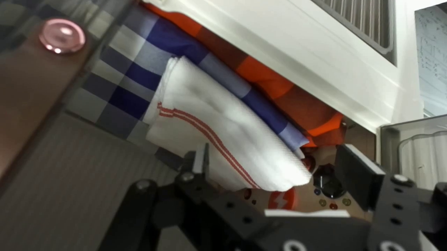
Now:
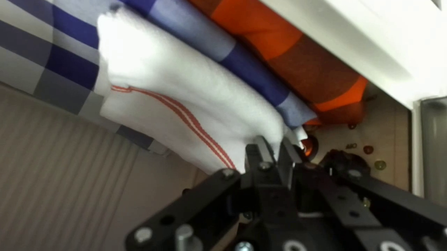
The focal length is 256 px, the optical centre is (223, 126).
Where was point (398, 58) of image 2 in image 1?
[359, 99]
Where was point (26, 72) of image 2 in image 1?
[94, 105]
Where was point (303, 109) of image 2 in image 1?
[299, 135]
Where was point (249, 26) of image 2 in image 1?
[261, 77]
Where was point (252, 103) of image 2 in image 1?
[262, 128]
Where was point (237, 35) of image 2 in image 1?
[253, 82]
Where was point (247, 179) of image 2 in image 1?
on the gripper
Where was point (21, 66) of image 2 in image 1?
[91, 101]
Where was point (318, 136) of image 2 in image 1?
[315, 156]
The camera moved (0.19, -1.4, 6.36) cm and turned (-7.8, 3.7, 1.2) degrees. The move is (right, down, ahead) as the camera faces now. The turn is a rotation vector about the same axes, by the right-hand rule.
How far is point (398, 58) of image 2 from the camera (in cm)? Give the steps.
Same point in image 1: (359, 99)
Lens distortion: small
Without the rotation = (359, 99) rotated by (7.8, -3.7, -1.2) degrees = (341, 62)
Parallax in x = 341 - 398 = -57 px
Pixels from centre = 341 - 223 = 118 px
Depth = (focal length * move right - pixels from centre * move ahead) / parallax = (256 * 0.19 - 118 * 6.36) / (-57) = (48.64 - 750.48) / (-57) = -701.84 / (-57) = 12.3 cm
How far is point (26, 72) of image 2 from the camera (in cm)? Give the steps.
Same point in image 1: (94, 105)
Lens distortion: small
Without the rotation = (94, 105) rotated by (7.8, -3.7, -1.2) degrees = (69, 71)
Parallax in x = 69 - 26 = 43 px
Pixels from centre = 69 - 223 = -154 px
Depth = (focal length * move right - pixels from centre * move ahead) / parallax = (256 * 0.19 - (-154) * 6.36) / 43 = (48.64 - (-979.44)) / 43 = 1028.08 / 43 = 23.9 cm
